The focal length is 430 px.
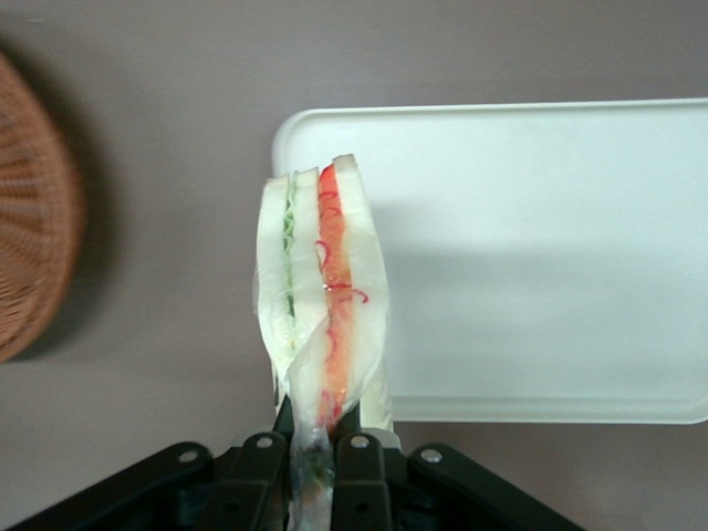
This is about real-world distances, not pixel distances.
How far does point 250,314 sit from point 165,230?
102 mm

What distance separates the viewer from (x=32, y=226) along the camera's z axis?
357mm

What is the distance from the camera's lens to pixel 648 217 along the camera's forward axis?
33.5cm

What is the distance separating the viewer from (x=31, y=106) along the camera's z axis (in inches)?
11.46

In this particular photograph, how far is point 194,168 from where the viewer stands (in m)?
0.35

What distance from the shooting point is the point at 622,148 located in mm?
324

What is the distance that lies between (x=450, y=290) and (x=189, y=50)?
0.28 m

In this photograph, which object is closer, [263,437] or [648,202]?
[263,437]

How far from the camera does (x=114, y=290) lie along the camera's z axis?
380 mm

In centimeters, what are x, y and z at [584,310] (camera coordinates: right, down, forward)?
(19.0, 3.3, 35.6)

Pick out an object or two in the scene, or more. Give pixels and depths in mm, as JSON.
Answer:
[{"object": "sandwich", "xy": [321, 299], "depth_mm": 147}]

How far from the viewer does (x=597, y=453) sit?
0.39 meters

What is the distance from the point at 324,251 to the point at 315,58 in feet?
0.75

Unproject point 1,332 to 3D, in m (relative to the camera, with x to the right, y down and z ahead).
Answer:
(-0.296, 0.051, 0.356)

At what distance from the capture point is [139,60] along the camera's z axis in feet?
1.09

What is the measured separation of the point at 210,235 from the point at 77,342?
0.17 meters

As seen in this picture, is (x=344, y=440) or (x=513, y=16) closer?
(x=344, y=440)

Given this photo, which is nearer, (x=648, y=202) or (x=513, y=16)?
(x=513, y=16)
